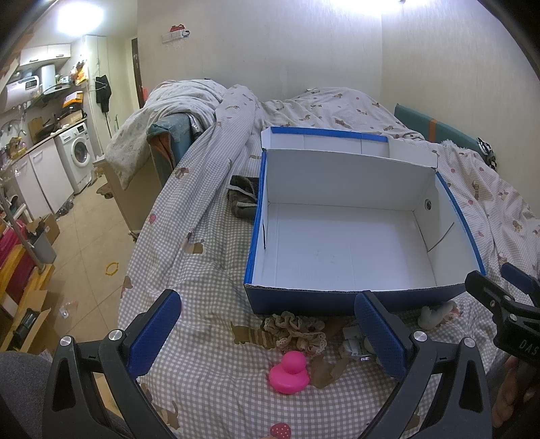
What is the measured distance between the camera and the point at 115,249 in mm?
1069

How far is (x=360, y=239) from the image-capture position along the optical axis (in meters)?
0.353

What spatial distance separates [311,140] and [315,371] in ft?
1.698

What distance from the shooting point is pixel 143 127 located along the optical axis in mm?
596

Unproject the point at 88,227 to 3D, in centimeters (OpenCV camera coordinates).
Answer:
(-150.5, -2.0, 127.1)

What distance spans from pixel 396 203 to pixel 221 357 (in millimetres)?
425

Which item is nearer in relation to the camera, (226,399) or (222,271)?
(226,399)

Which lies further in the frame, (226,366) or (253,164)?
(253,164)

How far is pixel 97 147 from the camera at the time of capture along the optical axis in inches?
81.70

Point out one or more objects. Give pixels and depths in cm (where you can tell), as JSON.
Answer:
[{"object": "small white soft toy", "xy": [435, 312], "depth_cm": 22.6}, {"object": "dark garment", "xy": [243, 199], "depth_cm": 45.6}, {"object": "beige lace scrunchie", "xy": [294, 329]}, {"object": "washing machine", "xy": [79, 152]}, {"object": "empty blue cardboard box", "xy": [344, 301], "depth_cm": 20.1}, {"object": "pink rubber duck", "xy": [290, 373], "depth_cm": 18.7}]

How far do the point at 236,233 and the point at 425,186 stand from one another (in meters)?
0.404

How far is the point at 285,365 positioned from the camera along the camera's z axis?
19.2 cm

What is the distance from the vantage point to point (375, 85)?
4.534ft

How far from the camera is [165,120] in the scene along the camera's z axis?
469 millimetres

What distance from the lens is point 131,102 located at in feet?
8.243

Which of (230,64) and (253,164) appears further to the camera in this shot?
(230,64)

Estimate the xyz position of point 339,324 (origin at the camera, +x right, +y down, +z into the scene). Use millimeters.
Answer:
(100, 131, 257)

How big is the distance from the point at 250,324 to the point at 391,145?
0.567 meters
